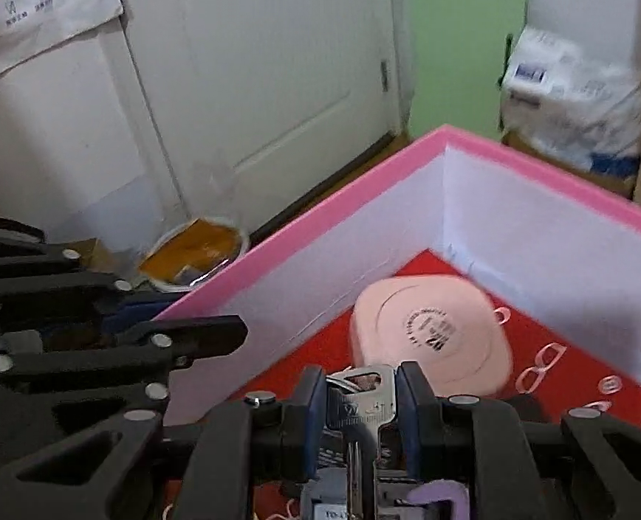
Please identify which of the surface at 91,152 and the surface at 111,507 is nearest the camera.
Answer: The surface at 111,507
how far away is the surface at 229,436 from the camera in this shot
Answer: 8.5cm
Based on this photo, what's the distance between the surface at 91,152 and the surface at 229,436?
Answer: 116.7cm
Pick the nearer of the surface at 440,94 and the surface at 260,300.
Answer: The surface at 260,300
What's the depth of the surface at 159,156 in this frame?
Answer: 124.3cm
What's the z-distance of the surface at 479,423 from the camera?
Answer: 8.7cm
I need the actual distance from the surface at 479,423 to the surface at 159,156, not the on-screen one.
Answer: 125.4cm
